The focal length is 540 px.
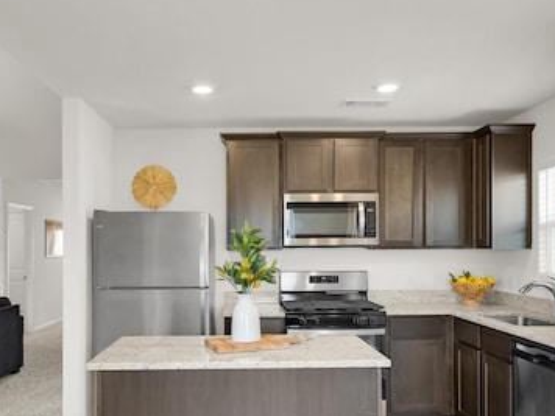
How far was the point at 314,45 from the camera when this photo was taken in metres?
2.85

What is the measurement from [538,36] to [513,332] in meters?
1.58

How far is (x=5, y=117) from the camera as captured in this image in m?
6.47

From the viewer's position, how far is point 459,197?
4.50m

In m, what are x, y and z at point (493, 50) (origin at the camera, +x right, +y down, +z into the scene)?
(1.13, -0.82, 2.99)

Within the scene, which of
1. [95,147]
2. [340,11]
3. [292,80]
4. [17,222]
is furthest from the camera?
[17,222]

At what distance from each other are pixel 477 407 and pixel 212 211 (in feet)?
8.31

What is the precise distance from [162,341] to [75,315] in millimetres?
1303

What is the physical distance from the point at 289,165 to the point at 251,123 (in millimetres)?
500

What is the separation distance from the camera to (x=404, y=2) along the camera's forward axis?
2.40m

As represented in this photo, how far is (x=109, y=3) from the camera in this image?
2.34 meters

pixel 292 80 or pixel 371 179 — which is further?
pixel 371 179

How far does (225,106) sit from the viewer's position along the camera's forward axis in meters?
3.98

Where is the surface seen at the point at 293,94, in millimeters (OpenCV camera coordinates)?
(101, -751, 3674)

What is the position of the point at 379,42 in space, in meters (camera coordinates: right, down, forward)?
(0.51, -0.83, 2.84)

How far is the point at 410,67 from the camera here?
3223mm

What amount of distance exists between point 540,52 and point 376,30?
99 centimetres

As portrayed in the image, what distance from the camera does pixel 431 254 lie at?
15.5 feet

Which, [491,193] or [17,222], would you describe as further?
[17,222]

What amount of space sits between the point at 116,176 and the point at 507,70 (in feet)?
10.00

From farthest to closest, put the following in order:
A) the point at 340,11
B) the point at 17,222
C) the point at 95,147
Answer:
the point at 17,222
the point at 95,147
the point at 340,11

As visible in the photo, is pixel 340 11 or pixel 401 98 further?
pixel 401 98

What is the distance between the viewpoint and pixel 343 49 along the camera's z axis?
2.91 m
